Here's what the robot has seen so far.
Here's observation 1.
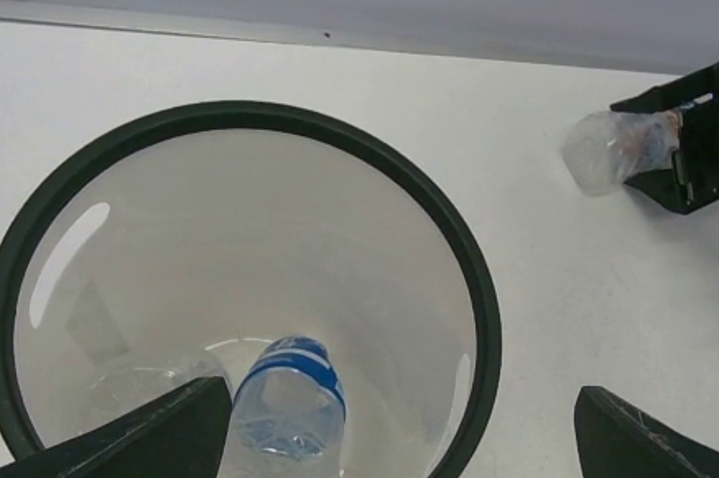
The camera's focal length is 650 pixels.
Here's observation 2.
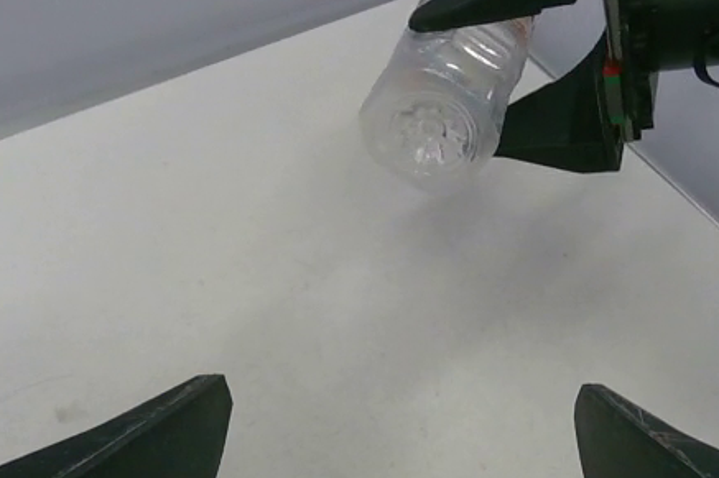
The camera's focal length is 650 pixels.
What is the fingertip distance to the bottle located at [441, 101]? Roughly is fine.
Roughly 169 millimeters.
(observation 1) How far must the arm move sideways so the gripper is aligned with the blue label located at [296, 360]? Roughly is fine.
Left: 71 millimeters.
